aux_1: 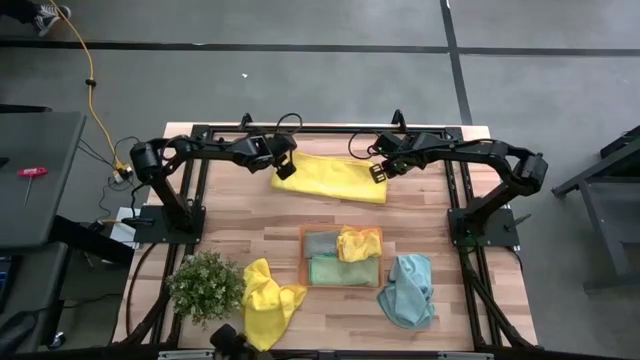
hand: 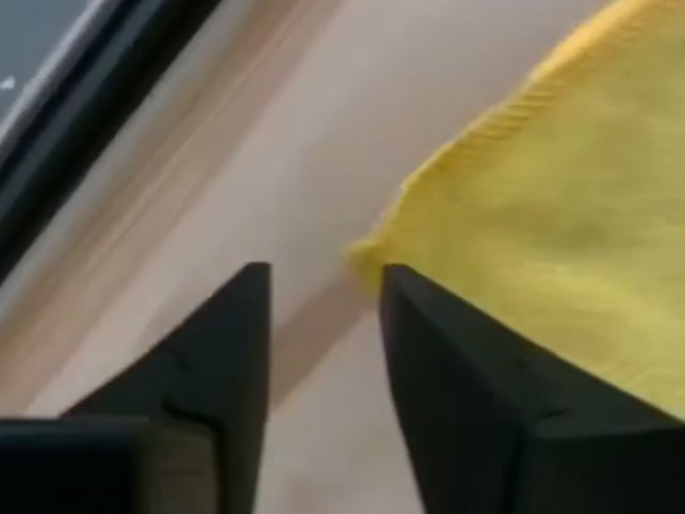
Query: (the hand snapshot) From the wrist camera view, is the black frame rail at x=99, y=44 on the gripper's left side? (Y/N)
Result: Y.
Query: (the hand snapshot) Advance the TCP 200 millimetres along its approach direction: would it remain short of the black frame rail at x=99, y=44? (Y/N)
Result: N.
